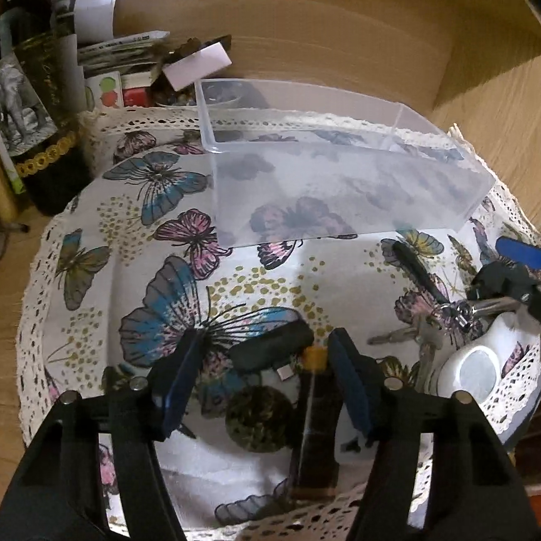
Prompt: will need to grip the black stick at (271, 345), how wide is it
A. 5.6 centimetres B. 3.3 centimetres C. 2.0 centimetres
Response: C. 2.0 centimetres

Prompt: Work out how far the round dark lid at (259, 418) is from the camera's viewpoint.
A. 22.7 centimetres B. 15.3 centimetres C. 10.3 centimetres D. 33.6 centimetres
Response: C. 10.3 centimetres

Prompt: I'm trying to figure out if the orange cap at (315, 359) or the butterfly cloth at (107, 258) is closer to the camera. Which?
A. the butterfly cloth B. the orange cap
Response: B. the orange cap

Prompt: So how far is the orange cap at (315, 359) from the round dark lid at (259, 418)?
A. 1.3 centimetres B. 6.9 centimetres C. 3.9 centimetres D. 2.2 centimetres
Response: C. 3.9 centimetres

